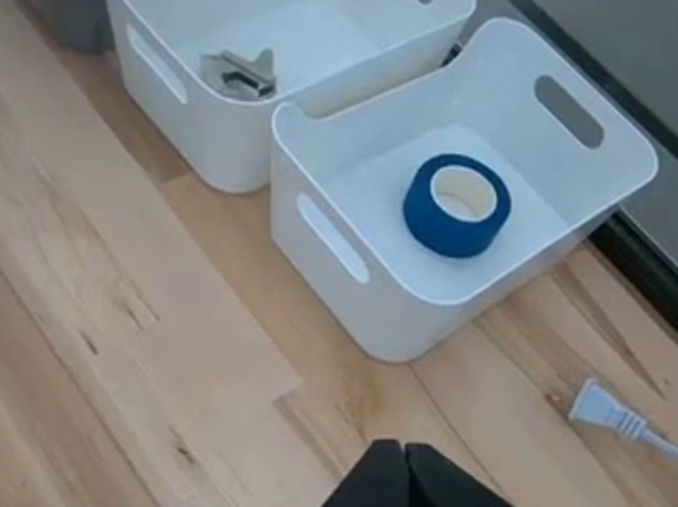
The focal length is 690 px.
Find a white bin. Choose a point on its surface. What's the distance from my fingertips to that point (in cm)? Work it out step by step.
Where the fingertips would meet: pixel (407, 467), depth ≈ 10.9 cm
White bin: pixel (402, 294), depth ≈ 31.7 cm
Forward = object depth − fingertip depth = 31.7 − 10.9 = 20.8 cm
Right of the fingertips ≈ 1.8 cm
Down from the fingertips ≈ -4.4 cm
Straight-line distance = √(forward² + right² + down²) = √(20.8² + 1.8² + (-4.4)²) = 21.3 cm
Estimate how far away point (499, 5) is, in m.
1.986
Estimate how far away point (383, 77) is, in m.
0.398
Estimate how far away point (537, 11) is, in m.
2.011
